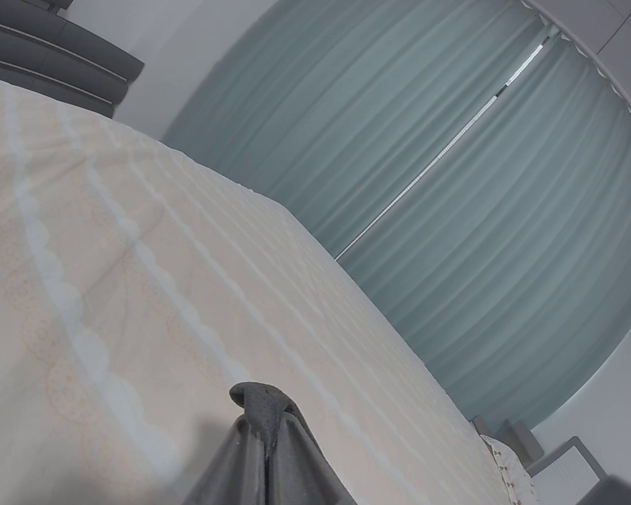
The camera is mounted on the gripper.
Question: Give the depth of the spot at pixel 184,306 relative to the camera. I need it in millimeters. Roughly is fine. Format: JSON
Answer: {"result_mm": 157}

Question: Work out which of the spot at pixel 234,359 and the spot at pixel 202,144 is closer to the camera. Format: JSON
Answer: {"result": "spot at pixel 234,359"}

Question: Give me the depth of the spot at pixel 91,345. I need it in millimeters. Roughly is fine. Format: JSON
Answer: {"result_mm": 81}

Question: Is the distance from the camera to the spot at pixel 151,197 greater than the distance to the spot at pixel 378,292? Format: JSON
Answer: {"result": false}

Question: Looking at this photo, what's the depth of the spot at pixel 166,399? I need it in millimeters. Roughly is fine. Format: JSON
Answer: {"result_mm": 93}

